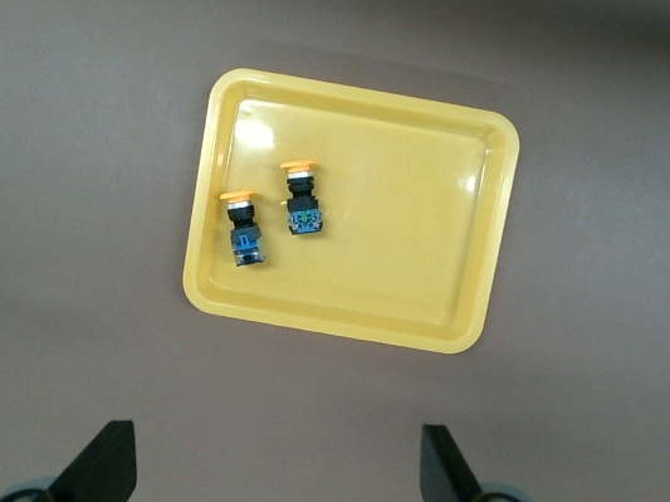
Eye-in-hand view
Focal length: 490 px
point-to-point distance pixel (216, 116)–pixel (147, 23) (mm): 138
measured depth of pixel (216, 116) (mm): 513
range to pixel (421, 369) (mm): 567
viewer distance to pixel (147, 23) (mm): 531
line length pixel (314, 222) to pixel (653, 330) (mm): 411
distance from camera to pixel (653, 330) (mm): 571
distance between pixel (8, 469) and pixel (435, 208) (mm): 597
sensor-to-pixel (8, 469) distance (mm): 563
